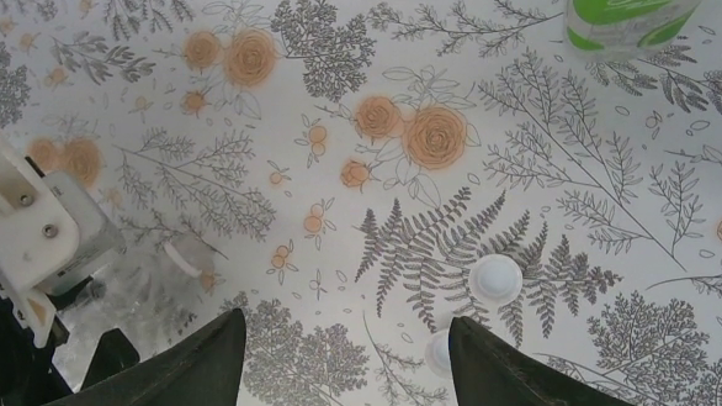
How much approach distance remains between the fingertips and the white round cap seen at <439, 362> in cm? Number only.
7.0
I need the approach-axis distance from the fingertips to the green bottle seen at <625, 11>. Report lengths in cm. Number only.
13.8
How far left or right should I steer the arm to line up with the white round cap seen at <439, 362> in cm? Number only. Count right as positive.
5.7
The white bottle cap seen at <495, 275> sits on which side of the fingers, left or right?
right
